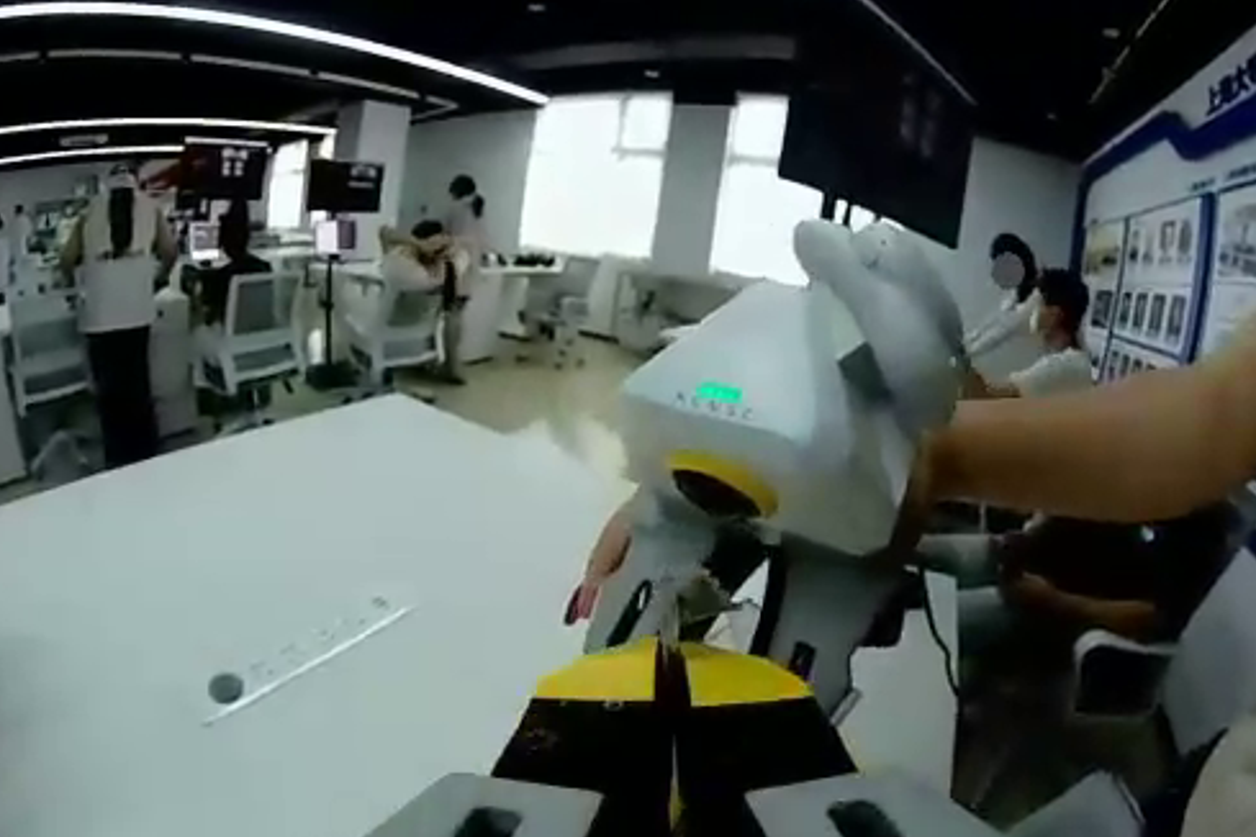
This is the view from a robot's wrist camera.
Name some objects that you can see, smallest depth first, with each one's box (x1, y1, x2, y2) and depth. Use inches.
- clear plastic ruler: [205, 596, 414, 724], 13.5 in
- white office chair: [195, 272, 306, 431], 80.0 in
- white office chair: [339, 282, 442, 385], 103.7 in
- black monitor: [306, 159, 385, 213], 112.4 in
- white office chair: [524, 293, 591, 370], 180.4 in

